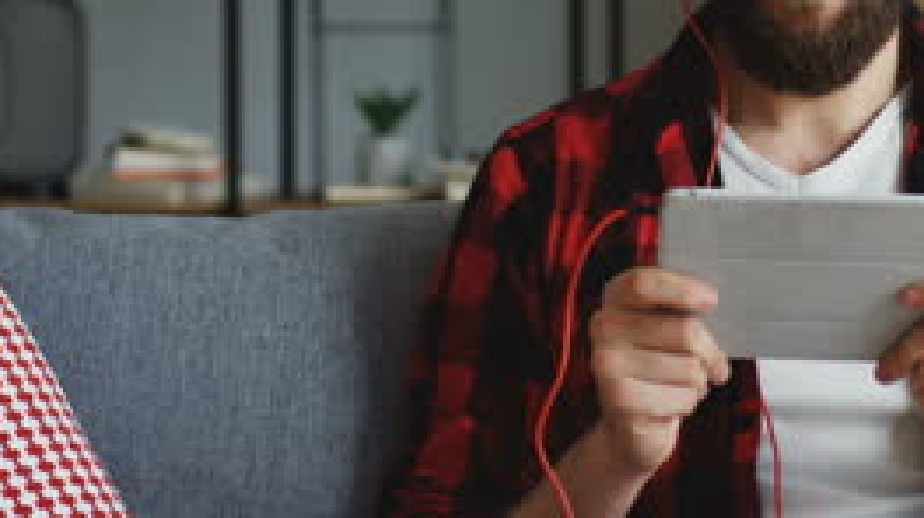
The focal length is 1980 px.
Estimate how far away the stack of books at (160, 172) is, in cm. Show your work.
Endpoints: (75, 181), (270, 193)
True size: about 32.4 cm
Size in the image = sqrt((270 - 75)^2 + (193 - 181)^2) = 195 px
Depth = focal length * true size / size in the image = 1980 * 32.4 / 195 = 329.0 cm
